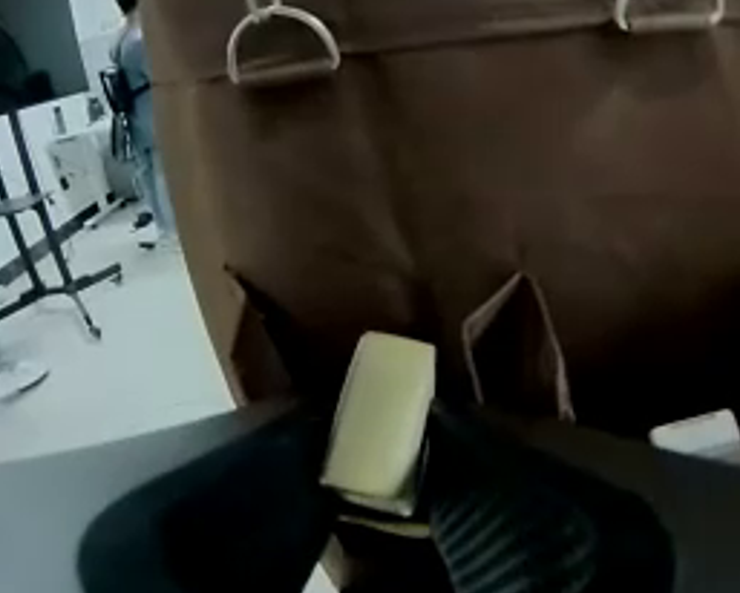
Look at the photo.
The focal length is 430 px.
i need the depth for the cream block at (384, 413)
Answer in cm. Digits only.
10.5
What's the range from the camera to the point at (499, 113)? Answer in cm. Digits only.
11.0
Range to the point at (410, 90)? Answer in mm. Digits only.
110
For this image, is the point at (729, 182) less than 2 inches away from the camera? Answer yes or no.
no
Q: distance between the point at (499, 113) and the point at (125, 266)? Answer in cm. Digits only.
271.9
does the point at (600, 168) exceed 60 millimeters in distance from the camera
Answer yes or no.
yes
